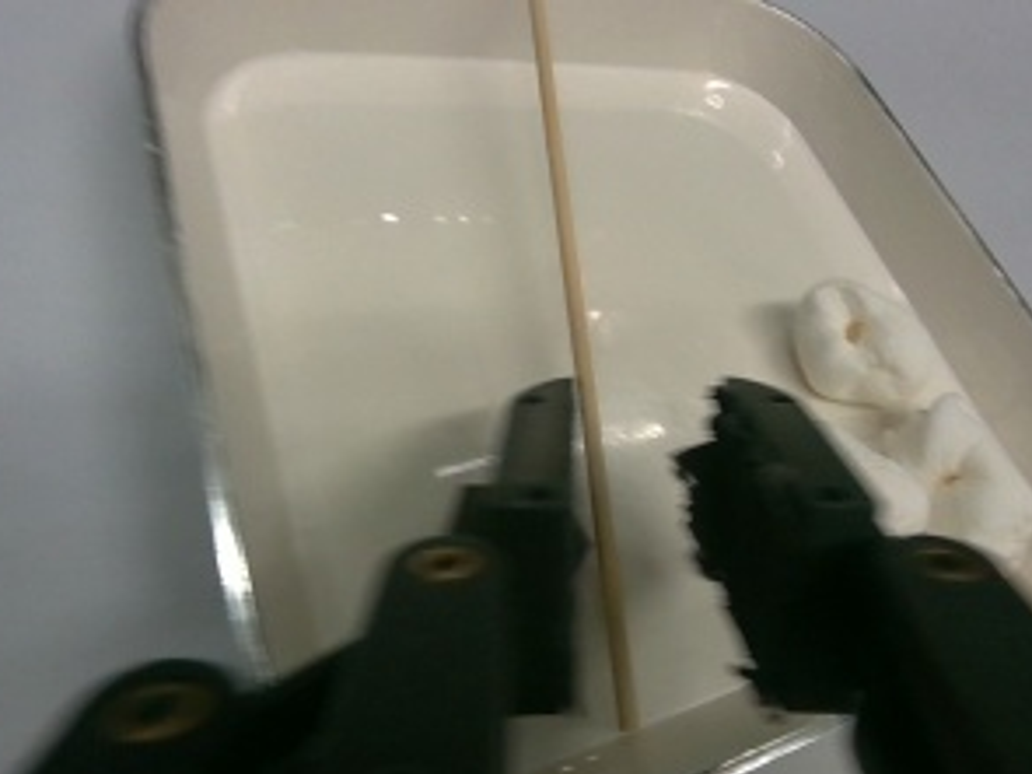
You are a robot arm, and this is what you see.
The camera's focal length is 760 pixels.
Need depth of the thin wooden skewer at pixel (610, 576) from the camera. -> Somewhere near 11 centimetres.
Say the depth of the white marshmallow at pixel (869, 355). -> The white marshmallow at pixel (869, 355) sits about 14 centimetres away.
Check whether the width of the white marshmallow at pixel (869, 355) is under 1 centimetre. -> no
What's the depth to the shallow white tray at pixel (348, 124)? -> 14 centimetres or so.
